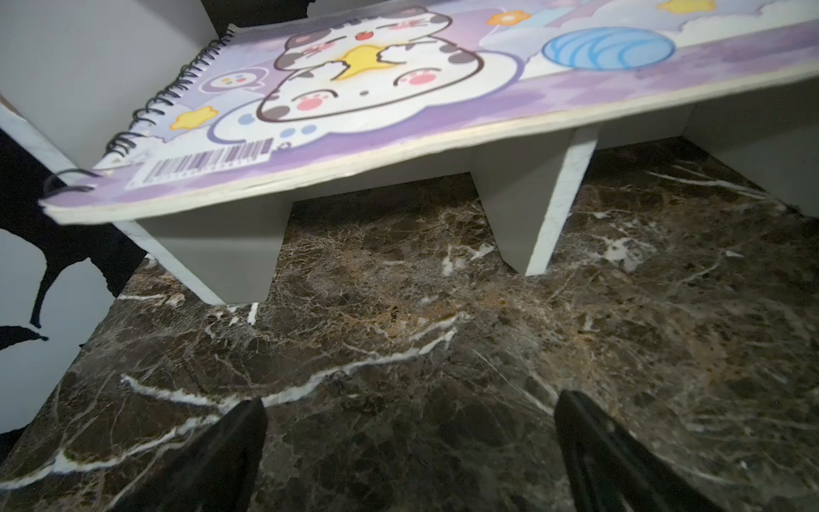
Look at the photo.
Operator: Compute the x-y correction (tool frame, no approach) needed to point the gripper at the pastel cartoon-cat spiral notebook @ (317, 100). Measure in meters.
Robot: The alignment correction needed for the pastel cartoon-cat spiral notebook @ (317, 100) in the gripper's own frame is 0.035 m to the left and 0.086 m up.
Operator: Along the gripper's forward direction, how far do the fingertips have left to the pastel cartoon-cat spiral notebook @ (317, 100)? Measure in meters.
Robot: In the pointing direction, the distance still to close between the jaws and the pastel cartoon-cat spiral notebook @ (317, 100) is 0.067 m.
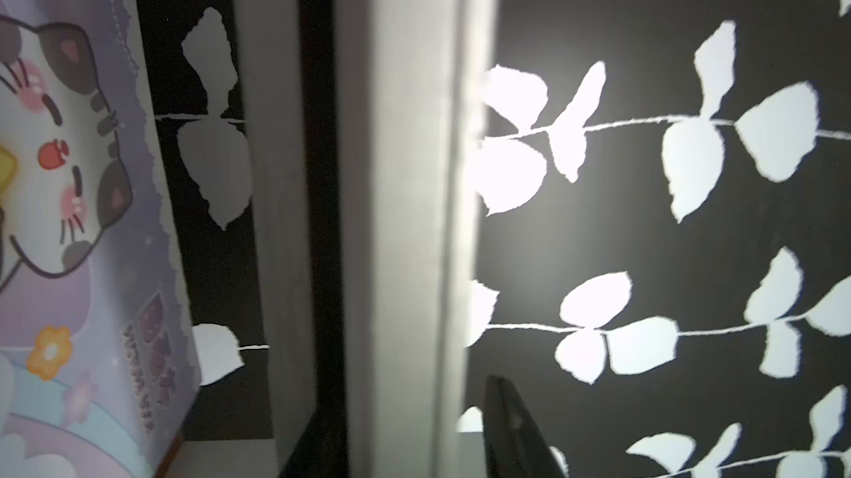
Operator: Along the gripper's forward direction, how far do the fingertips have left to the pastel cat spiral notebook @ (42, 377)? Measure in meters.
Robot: In the pointing direction, the distance still to close between the jaws and the pastel cat spiral notebook @ (42, 377) is 0.040 m.
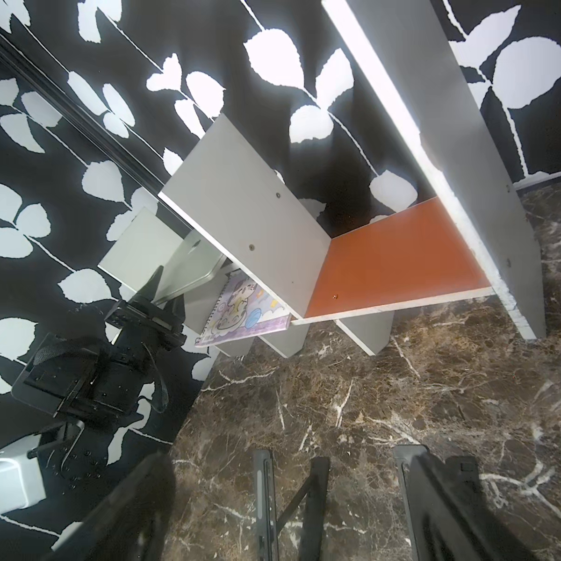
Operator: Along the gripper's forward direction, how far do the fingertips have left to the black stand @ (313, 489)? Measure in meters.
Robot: In the pointing direction, the distance still to close between the jaws and the black stand @ (313, 489) is 0.200 m.
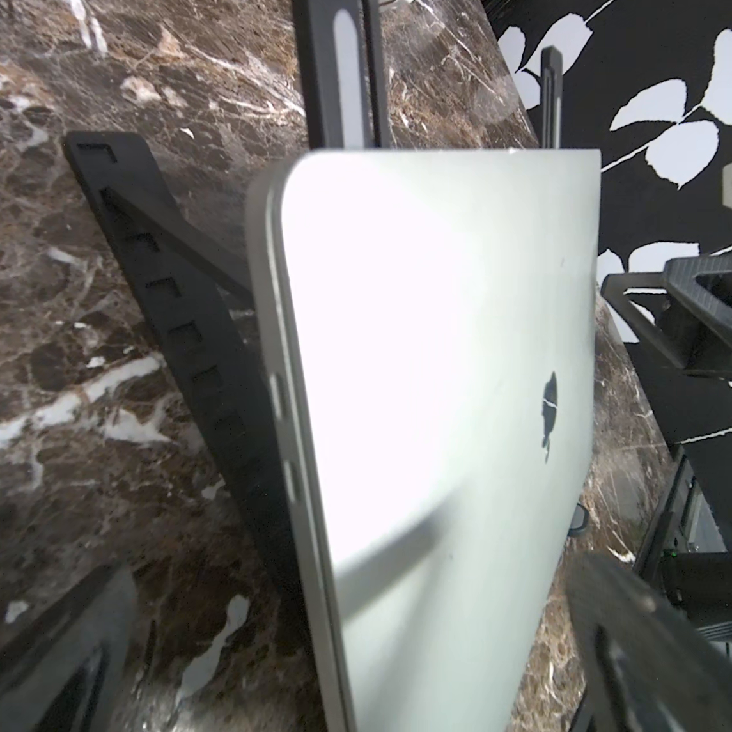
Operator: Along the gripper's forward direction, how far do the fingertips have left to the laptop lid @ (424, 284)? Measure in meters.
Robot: In the pointing direction, the distance still to close between the jaws and the laptop lid @ (424, 284) is 0.025 m.
